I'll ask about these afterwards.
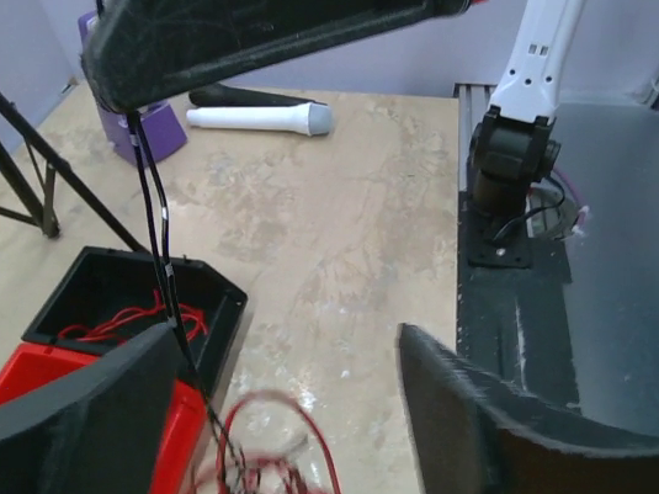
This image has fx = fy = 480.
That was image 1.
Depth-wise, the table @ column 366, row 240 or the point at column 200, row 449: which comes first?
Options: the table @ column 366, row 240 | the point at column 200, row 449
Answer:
the point at column 200, row 449
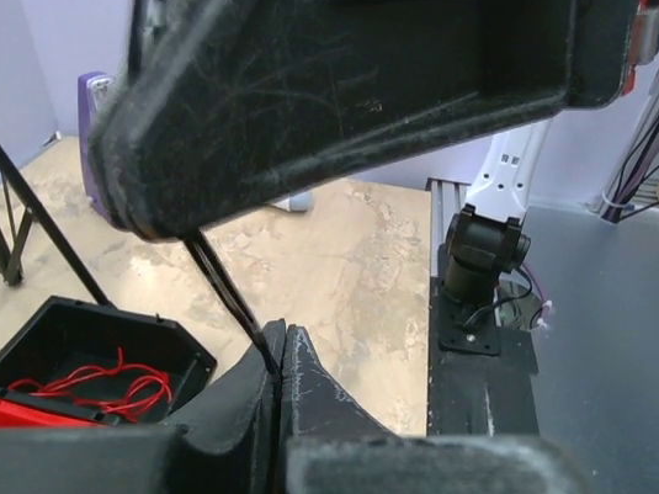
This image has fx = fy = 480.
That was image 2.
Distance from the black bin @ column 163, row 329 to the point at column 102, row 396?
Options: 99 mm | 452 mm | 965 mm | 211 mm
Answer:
99 mm
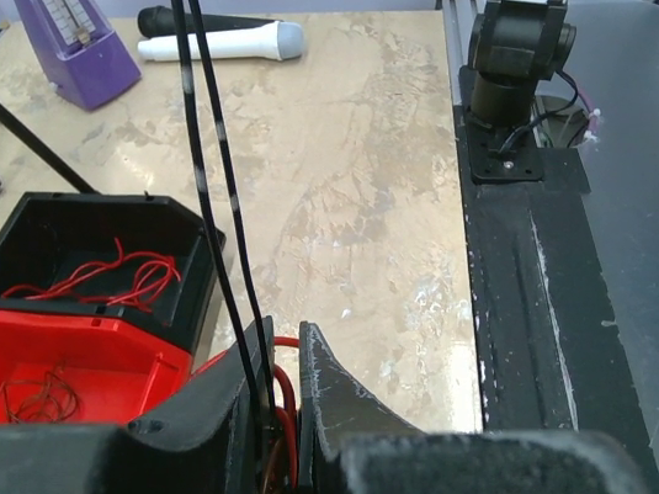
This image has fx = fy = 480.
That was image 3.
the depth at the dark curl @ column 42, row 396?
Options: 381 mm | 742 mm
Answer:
381 mm
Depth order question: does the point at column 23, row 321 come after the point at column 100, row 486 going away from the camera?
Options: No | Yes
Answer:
Yes
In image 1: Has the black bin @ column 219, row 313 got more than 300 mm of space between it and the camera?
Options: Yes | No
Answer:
Yes
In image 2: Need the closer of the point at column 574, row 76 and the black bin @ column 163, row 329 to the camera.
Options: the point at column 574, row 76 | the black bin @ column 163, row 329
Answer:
the point at column 574, row 76
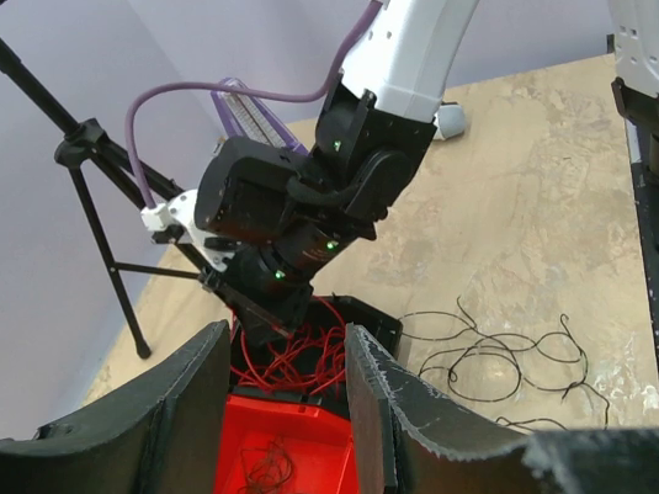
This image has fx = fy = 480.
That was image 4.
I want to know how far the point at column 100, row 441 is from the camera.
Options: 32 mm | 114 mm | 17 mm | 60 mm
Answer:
60 mm
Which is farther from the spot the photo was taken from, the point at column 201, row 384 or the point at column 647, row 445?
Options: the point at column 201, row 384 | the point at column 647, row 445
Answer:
the point at column 201, row 384
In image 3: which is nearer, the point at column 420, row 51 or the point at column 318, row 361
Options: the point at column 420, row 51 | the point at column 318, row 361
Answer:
the point at column 318, row 361
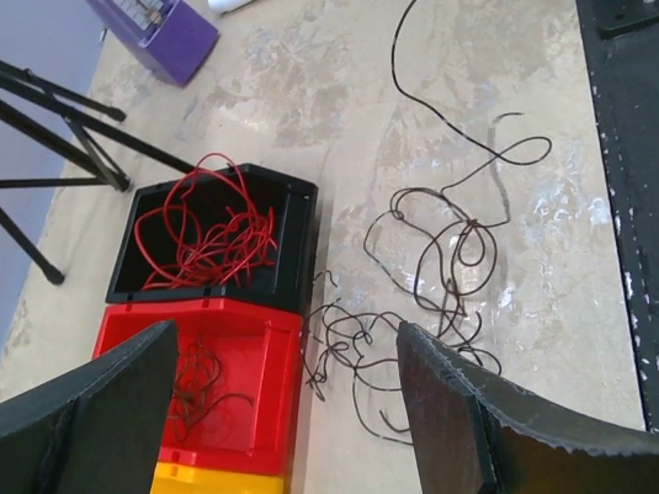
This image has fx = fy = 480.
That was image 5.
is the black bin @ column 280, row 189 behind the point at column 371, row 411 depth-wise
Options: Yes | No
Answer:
Yes
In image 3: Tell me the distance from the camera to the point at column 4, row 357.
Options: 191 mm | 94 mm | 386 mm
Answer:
386 mm
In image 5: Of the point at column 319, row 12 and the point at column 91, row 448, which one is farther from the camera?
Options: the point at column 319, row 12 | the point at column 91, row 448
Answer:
the point at column 319, row 12
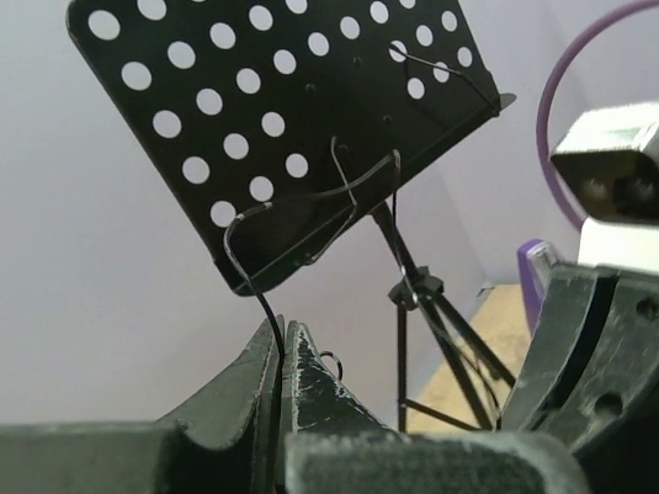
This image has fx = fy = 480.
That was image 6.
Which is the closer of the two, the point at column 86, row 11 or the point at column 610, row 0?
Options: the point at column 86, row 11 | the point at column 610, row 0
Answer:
the point at column 86, row 11
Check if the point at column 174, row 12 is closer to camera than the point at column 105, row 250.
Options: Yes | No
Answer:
Yes
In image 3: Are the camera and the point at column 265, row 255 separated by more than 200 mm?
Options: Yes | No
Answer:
Yes
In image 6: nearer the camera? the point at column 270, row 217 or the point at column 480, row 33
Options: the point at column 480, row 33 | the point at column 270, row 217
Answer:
the point at column 270, row 217
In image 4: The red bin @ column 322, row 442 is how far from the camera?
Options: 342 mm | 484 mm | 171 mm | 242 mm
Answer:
484 mm
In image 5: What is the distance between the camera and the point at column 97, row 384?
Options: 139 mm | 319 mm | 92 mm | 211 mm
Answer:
92 mm
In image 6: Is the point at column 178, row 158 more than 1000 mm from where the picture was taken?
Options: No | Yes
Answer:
No
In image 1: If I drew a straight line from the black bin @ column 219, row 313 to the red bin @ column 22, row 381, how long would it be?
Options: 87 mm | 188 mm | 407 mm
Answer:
188 mm
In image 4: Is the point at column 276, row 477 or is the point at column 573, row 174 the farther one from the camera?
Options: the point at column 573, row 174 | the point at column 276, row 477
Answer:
the point at column 573, row 174
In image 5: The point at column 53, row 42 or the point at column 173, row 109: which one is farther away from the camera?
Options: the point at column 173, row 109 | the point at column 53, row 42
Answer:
the point at column 53, row 42
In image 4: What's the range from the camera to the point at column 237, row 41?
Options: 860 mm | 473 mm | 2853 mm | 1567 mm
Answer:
860 mm
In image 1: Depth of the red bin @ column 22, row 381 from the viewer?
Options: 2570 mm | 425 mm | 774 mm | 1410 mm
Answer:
425 mm
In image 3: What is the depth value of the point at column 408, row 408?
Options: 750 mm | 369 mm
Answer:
369 mm
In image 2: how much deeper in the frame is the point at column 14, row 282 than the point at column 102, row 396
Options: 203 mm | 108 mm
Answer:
108 mm
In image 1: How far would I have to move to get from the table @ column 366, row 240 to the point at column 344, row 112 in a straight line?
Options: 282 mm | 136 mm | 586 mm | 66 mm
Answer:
282 mm
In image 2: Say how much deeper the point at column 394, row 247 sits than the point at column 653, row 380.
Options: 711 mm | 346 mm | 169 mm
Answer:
169 mm
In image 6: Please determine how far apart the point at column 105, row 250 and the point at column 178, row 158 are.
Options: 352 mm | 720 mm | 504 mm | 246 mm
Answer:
246 mm
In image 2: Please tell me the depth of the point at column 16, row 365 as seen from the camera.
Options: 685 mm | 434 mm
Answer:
434 mm
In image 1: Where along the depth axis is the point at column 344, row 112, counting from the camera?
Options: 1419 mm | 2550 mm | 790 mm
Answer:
790 mm
